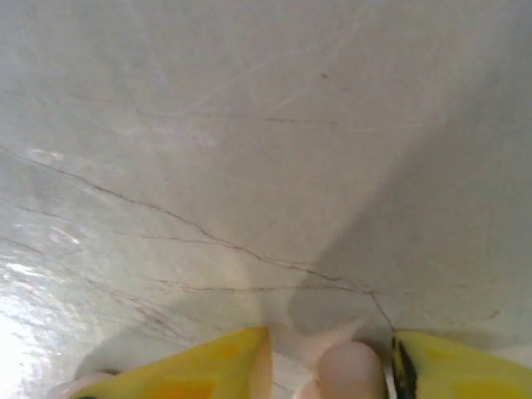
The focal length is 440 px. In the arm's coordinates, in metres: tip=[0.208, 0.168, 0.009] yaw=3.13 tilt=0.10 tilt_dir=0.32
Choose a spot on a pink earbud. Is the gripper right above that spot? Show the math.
Pink earbud: at (351, 391)
Where the gripper would land: (332, 351)
Error right in the picture ≈ 0.005 m
Error up in the picture ≈ 0.000 m
Picture right, in the arm's axes = (cos(yaw), sin(yaw)) = (cos(3.13), sin(3.13)) = (-1.000, 0.012)
Picture up, in the arm's axes = (-sin(yaw), cos(yaw)) = (-0.012, -1.000)
Move = error right · picture right + error up · picture up = 0.005 · (-1.000, 0.012) + 0.000 · (-0.012, -1.000) = (-0.005, 0.000) m
Goal = tip + move = (0.208, 0.168) + (-0.005, 0.000) = (0.203, 0.168) m
Length of the move = √((-0.005)² + 0.000²) = 0.005 m
Lined up (within 0.02 m)? 0.005 < 0.02, so yes
